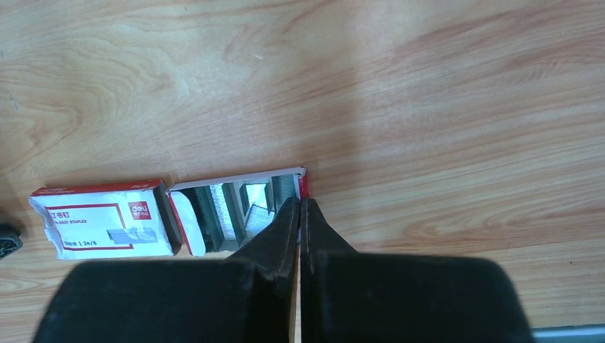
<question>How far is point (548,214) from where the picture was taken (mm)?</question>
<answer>~144 mm</answer>
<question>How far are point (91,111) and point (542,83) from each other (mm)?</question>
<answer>~198 mm</answer>
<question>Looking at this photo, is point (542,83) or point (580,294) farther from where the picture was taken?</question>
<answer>point (580,294)</answer>
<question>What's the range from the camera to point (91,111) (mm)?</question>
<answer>~144 mm</answer>
